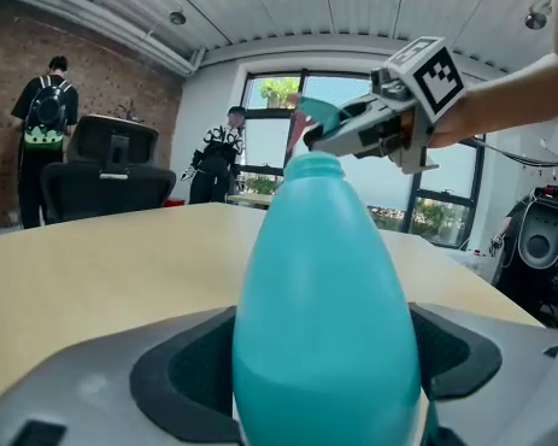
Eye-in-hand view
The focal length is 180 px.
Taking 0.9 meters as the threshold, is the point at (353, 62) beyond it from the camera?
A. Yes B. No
A.
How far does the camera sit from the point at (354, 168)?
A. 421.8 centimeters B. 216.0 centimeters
B.
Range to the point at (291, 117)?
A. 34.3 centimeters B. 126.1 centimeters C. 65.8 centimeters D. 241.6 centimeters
D.
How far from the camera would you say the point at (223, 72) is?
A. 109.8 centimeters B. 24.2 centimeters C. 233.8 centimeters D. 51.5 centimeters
C.
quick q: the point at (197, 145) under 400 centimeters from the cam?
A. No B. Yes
B.
